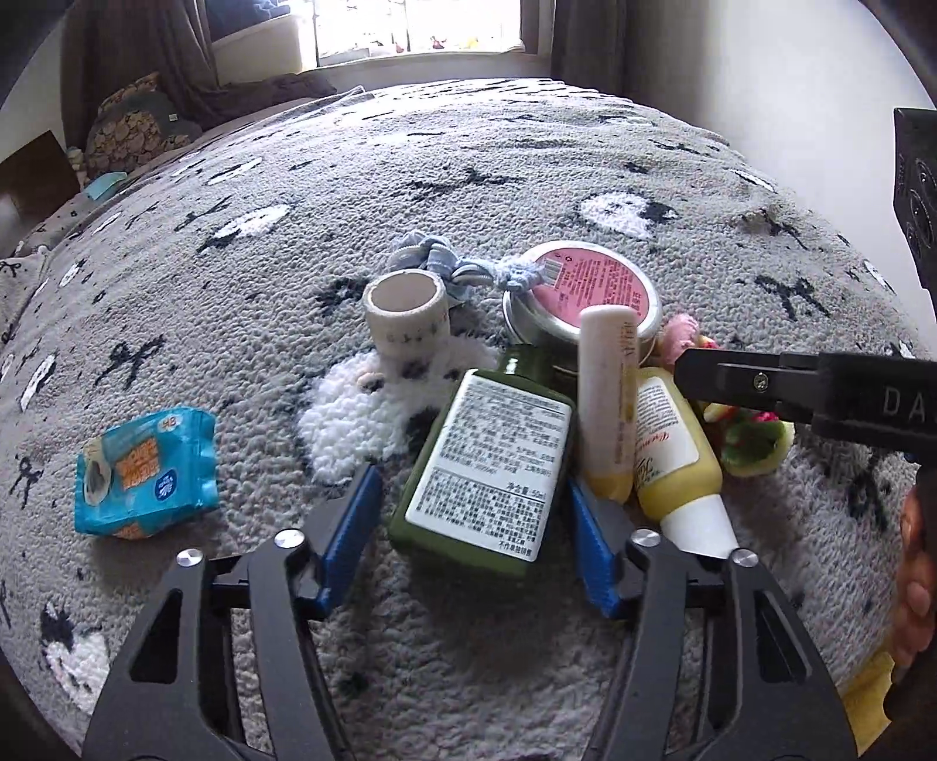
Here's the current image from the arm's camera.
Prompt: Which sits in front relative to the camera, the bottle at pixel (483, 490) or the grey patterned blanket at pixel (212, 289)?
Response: The bottle is the nearer one.

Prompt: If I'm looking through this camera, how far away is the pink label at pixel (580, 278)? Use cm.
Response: Somewhere near 13.9cm.

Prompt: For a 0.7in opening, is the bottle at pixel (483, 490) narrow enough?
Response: nope

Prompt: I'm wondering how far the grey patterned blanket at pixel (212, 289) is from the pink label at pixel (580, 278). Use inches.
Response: I'd say 9.0in.

